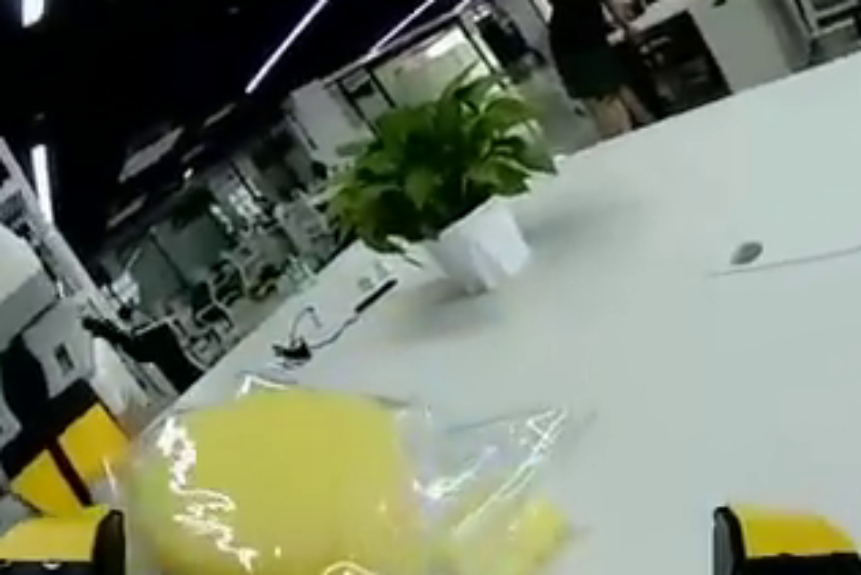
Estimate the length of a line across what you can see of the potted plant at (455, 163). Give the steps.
Actual size ≈ 27.6 cm
Opposite edges: (421, 243), (492, 81)
Apparent size = √((492 − 421)² + (243 − 81)²) = 177 px
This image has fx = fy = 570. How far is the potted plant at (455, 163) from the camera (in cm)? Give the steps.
Distance from the camera = focal length × actual size ÷ apparent size = 570 × 27.6 ÷ 177 = 88.9 cm
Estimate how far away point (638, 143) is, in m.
1.07
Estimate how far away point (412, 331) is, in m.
0.97
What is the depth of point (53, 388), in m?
0.18
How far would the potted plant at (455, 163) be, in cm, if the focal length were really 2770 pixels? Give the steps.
Distance from the camera = focal length × actual size ÷ apparent size = 2770 × 27.6 ÷ 177 = 431.9 cm
